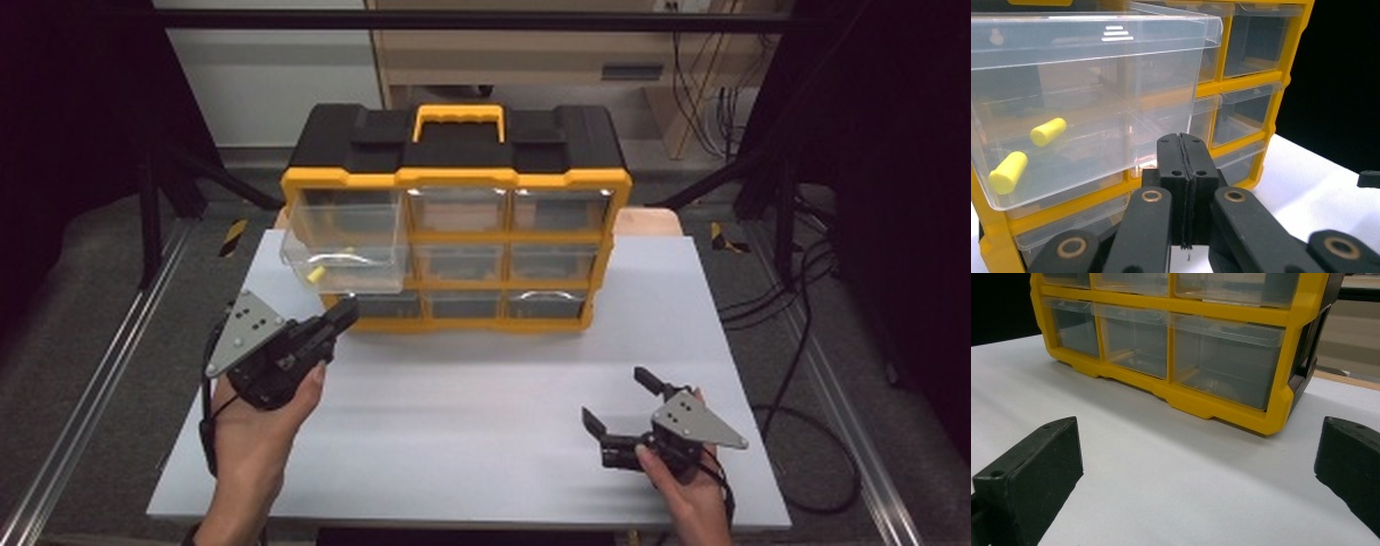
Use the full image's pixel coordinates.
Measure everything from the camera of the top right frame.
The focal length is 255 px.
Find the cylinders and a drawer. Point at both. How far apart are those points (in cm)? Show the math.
Cylinders: at (1047, 130), depth ≈ 10.7 cm
Drawer: at (1080, 88), depth ≈ 10.7 cm
Gap in the image plane ≈ 2.3 cm
Depth gap = 10.7 - 10.7 = 0.0 cm
Straight-line distance = √(gap in the image plane² + depth gap²) = √(2.3² + 0.0²) = 2.3 cm
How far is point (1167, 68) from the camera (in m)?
0.128
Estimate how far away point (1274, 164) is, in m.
0.532
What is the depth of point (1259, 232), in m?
0.058
